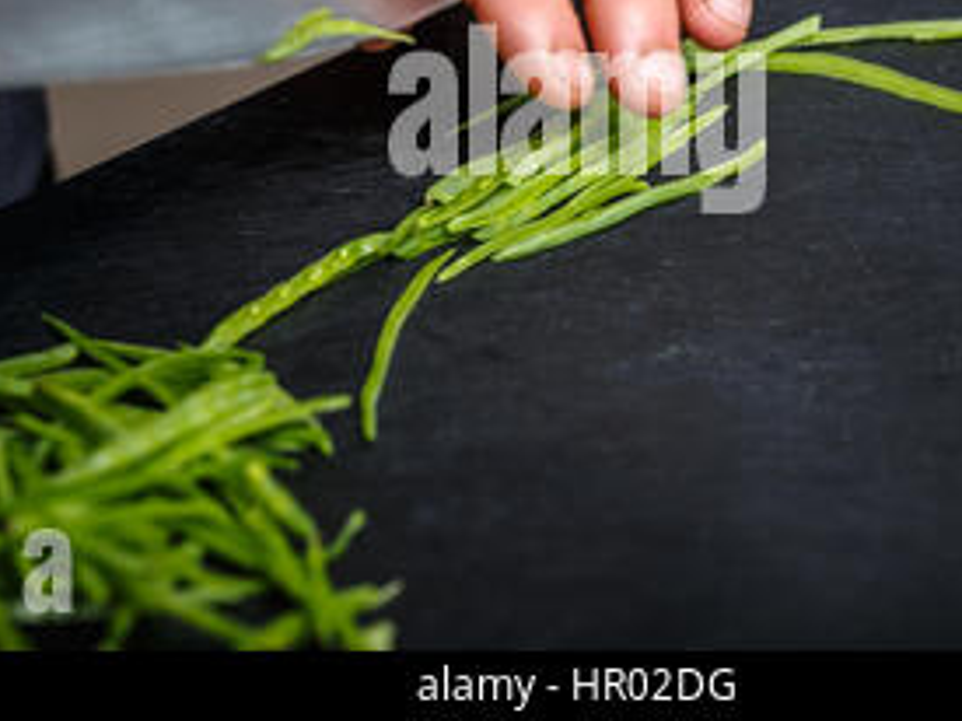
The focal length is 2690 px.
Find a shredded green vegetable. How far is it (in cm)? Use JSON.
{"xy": [390, 344], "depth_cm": 54.3}
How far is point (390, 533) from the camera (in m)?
0.510
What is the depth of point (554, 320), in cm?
55.6
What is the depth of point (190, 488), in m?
0.507
